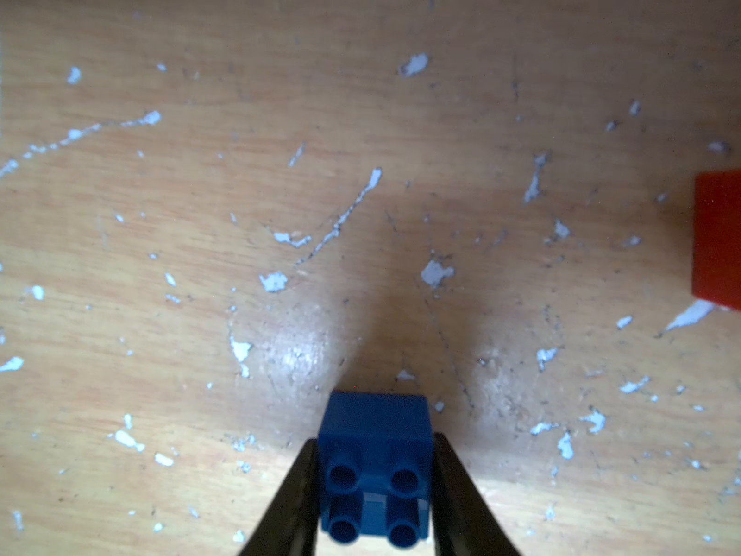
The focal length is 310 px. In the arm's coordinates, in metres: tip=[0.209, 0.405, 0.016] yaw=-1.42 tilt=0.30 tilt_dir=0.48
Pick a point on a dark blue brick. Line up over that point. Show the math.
Dark blue brick: pixel (376, 461)
Going straight down, the gripper lands at: (367, 454)
Error right in the picture ≈ 0.003 m
Error up in the picture ≈ 0.007 m (measured in the arm's xy plane; from this camera angle, the point appears below the landing spot)
Picture right, in the arm's axes = (cos(yaw), sin(yaw)) = (cos(-1.42), sin(-1.42)) = (0.150, -0.989)
Picture up, in the arm's axes = (-sin(yaw), cos(yaw)) = (0.989, 0.150)
Move = error right × picture right + error up × picture up = 0.003 × (0.150, -0.989) + 0.007 × (0.989, 0.150) = (0.007, -0.002) m
New position = tip + move = (0.209, 0.405) + (0.007, -0.002) = (0.216, 0.403) m
Length of the move = √(0.007² + (-0.002)²) = 0.007 m
Lined up to begin with (within 0.02 m)? 0.007 < 0.02, so yes
